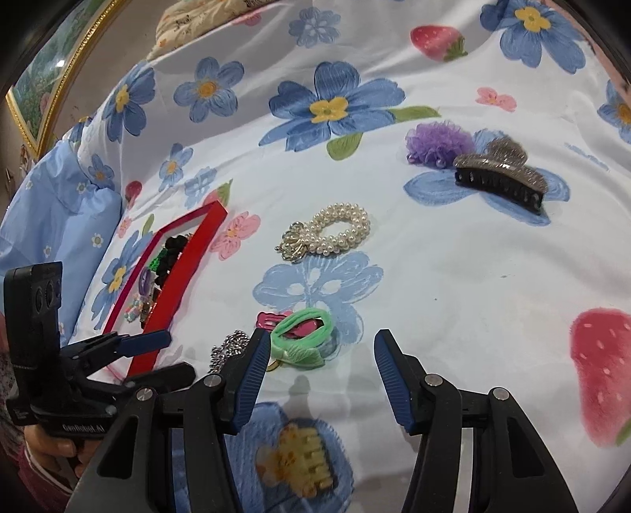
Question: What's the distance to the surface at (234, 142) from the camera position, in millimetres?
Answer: Roughly 454 millimetres.

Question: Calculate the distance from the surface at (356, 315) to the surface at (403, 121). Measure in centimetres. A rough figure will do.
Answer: approx 30 centimetres

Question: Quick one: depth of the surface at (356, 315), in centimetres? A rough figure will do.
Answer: 16 centimetres.

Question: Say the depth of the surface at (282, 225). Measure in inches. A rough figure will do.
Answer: Somewhere near 10 inches.

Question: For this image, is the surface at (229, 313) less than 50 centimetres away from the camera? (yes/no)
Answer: Yes.

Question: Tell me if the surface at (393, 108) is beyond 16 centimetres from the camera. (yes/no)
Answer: Yes.

